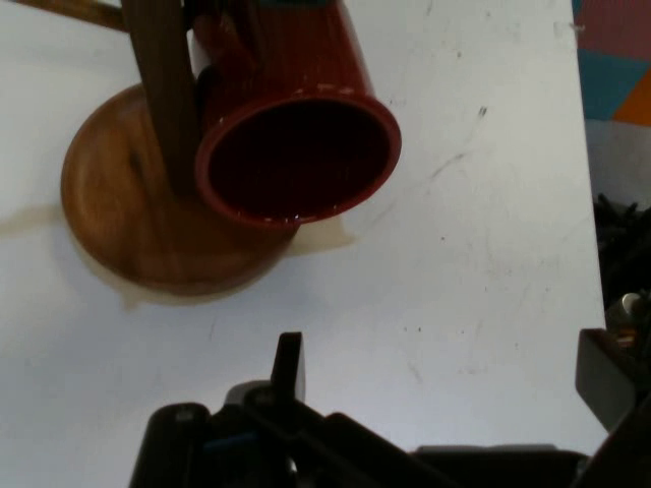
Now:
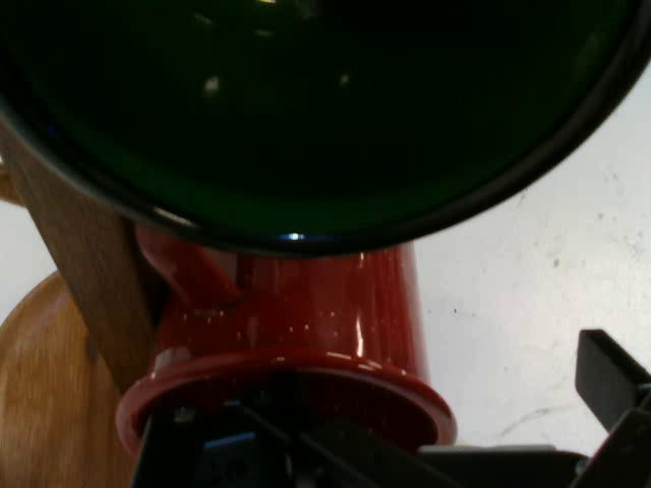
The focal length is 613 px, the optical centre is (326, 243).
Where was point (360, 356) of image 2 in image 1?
[339, 84]
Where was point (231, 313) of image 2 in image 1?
[257, 78]
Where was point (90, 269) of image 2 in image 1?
[159, 69]
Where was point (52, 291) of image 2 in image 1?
[91, 130]
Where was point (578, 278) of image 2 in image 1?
[475, 63]
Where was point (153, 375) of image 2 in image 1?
[221, 120]
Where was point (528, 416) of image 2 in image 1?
[450, 160]
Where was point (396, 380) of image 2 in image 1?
[363, 99]
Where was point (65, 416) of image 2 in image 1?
[132, 210]
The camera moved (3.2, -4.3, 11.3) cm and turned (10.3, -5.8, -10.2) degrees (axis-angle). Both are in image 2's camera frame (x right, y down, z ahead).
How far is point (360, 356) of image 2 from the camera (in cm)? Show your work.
Same point in image 1: (339, 84)
Lens distortion: small
With the camera's turn undone = (339, 84) rotated by (-10.3, 5.8, 10.2) degrees = (418, 206)
Parallax in y = 206 - 356 = -150 px
Pixels from centre = 206 - 243 = -37 px
Depth = (focal length × move down - pixels from centre × move ahead) / parallax = (613 × (-4.3) - (-37) × 11.3) / (-150) = (-2635.9 - (-418.1)) / (-150) = -2217.8 / (-150) = 14.8 cm
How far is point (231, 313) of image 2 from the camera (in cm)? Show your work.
Same point in image 1: (257, 78)
Lens distortion: small
With the camera's turn undone = (257, 78) rotated by (-10.3, 5.8, 10.2) degrees = (340, 188)
Parallax in y = 188 - 313 = -125 px
Pixels from centre = 188 - 243 = -55 px
Depth = (focal length × move down - pixels from centre × move ahead) / parallax = (613 × (-4.3) - (-55) × 11.3) / (-125) = (-2635.9 - (-621.5)) / (-125) = -2014.4 / (-125) = 16.1 cm
